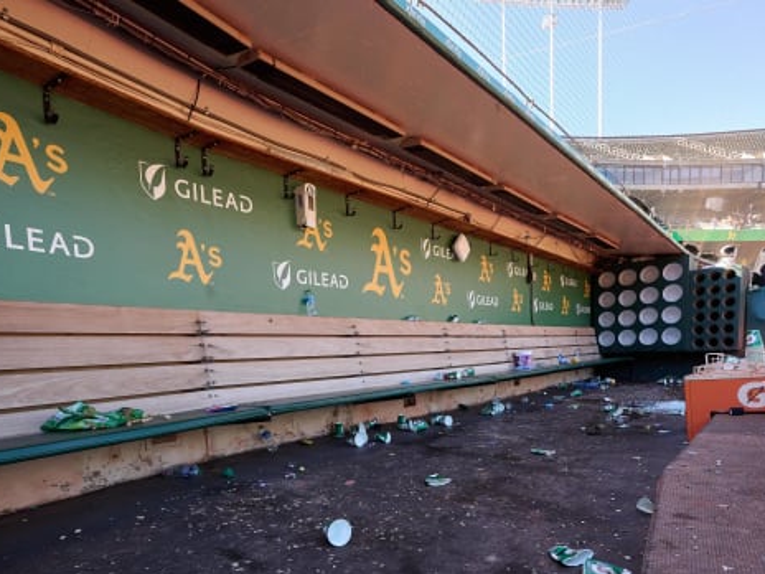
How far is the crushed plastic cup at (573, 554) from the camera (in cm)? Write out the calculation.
Edges: (548, 550), (592, 557)
True span ≈ 18.2 cm
Apparent span = sqrt((592 - 548)^2 + (557 - 550)^2) = 45 px
Focal length ≈ 470 px
Distance from the camera = focal length * true span / apparent span = 470 * 18.2 / 45 = 190.1 cm
